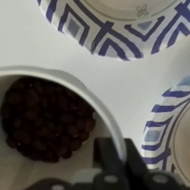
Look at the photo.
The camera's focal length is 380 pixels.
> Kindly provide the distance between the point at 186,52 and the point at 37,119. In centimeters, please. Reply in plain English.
About 15.0 cm.
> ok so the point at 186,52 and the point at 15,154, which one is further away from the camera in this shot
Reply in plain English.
I'd go with the point at 186,52.
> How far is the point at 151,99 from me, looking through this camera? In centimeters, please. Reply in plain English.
That's 33.4 cm.
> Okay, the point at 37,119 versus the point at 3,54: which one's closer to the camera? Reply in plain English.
The point at 37,119 sits closer.
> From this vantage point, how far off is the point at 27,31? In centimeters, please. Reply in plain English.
Somewhere near 33.9 cm.
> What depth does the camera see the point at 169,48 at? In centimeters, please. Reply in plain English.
Close to 32.2 cm.
